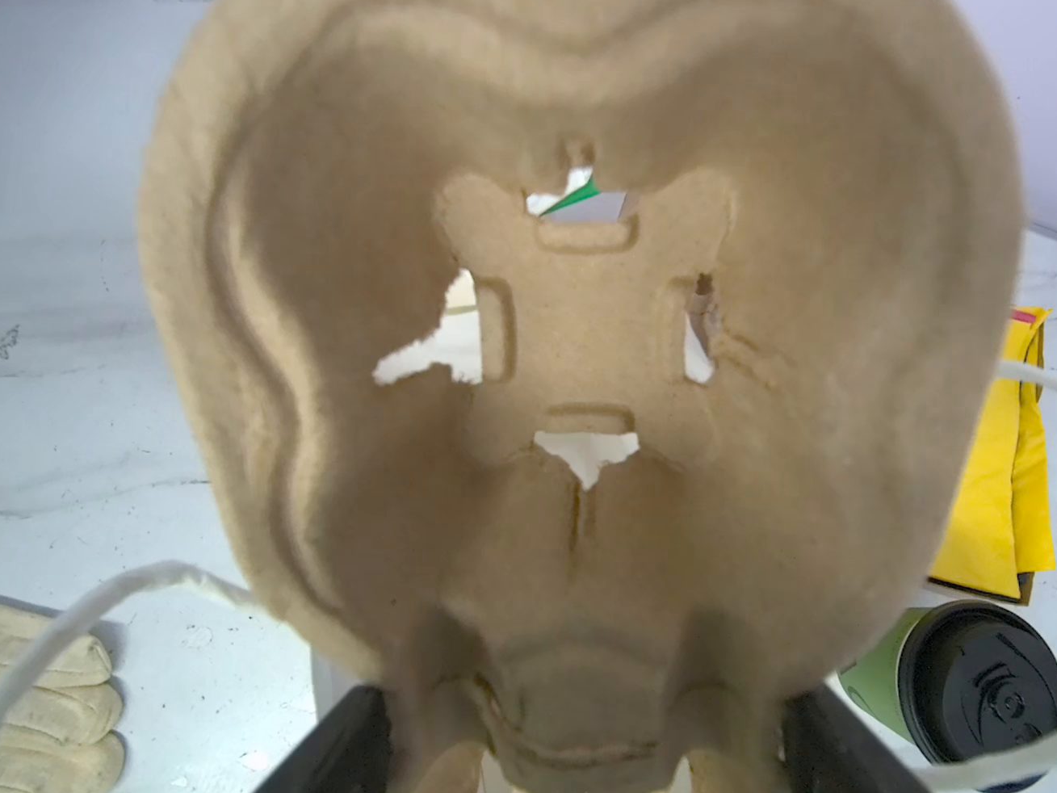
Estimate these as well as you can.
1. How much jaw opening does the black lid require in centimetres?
Approximately 8.3 cm
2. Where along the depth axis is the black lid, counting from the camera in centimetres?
Approximately 28.3 cm
